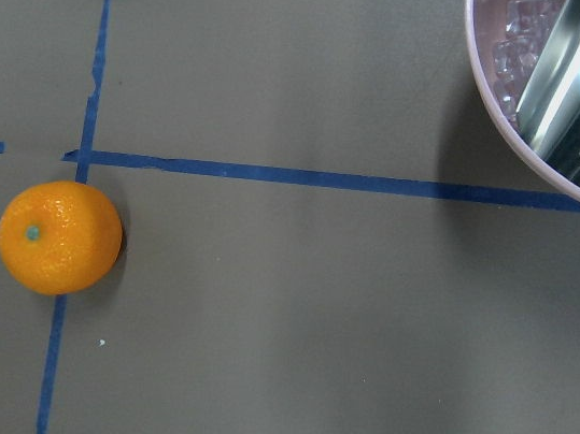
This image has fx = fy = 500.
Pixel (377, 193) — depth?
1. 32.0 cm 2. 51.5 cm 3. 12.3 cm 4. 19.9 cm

1

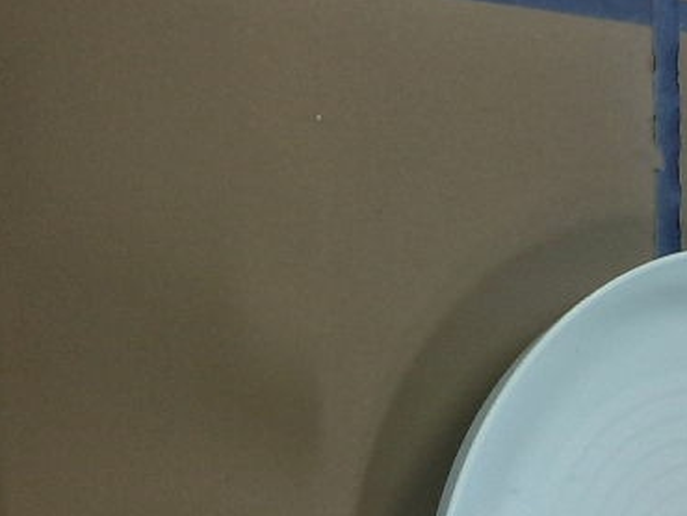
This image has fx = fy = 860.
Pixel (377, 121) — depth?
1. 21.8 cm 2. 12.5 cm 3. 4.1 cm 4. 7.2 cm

1

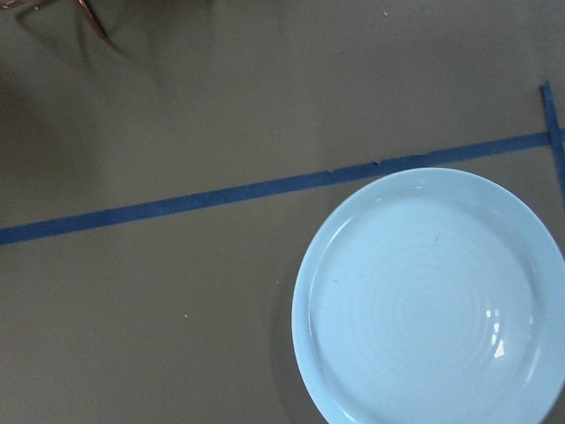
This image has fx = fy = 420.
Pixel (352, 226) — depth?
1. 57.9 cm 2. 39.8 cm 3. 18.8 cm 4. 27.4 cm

4

